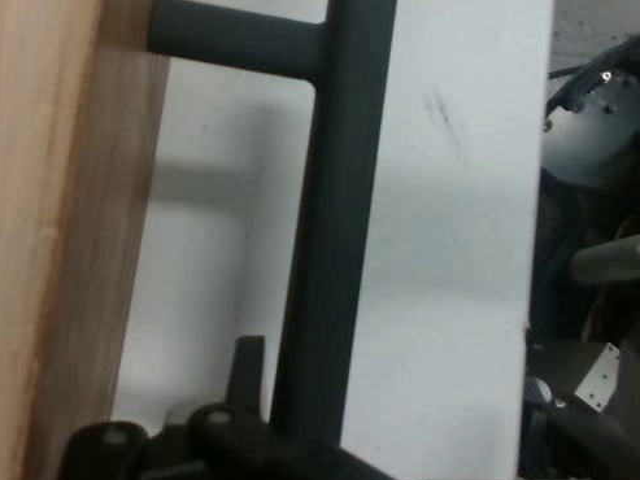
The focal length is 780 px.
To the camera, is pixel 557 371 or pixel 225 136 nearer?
pixel 225 136

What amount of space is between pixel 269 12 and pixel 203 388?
0.122 m

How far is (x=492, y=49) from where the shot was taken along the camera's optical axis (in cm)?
26.3

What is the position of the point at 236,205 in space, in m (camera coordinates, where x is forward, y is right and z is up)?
(0.248, -0.026, 0.011)

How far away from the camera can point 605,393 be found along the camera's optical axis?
534mm

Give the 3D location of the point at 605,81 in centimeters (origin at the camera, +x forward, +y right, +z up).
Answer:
(72.1, 26.0, 14.5)

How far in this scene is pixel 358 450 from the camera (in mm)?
248

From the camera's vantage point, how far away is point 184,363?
0.242 meters

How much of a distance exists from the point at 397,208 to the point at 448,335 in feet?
0.144

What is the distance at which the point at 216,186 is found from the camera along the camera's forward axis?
24.8 cm

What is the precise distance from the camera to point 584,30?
0.892 metres

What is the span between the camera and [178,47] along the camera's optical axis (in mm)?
168

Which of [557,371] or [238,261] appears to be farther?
[557,371]

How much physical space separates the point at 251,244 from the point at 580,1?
770mm

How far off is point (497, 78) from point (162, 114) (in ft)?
0.364

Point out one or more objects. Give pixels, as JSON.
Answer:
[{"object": "handle", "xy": [334, 193]}]

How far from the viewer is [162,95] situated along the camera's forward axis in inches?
9.49

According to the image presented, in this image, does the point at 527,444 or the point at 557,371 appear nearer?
the point at 557,371
